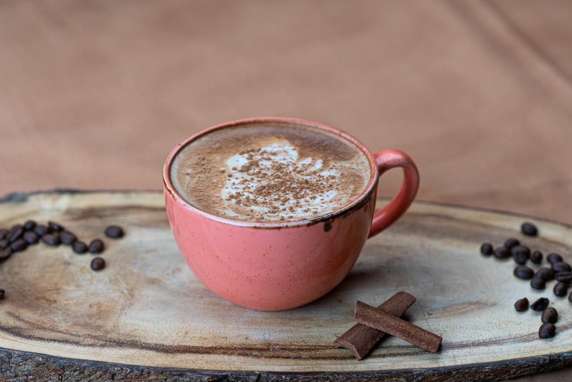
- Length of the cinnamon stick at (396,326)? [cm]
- Around 4 centimetres.
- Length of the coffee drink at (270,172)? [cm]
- Around 10 centimetres.
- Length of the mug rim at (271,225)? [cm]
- Around 10 centimetres.
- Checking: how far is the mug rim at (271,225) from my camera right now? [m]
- Around 0.41 metres.
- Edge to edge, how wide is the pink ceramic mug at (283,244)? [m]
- Around 0.11 metres.
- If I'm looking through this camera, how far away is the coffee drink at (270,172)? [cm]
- Around 46 centimetres.
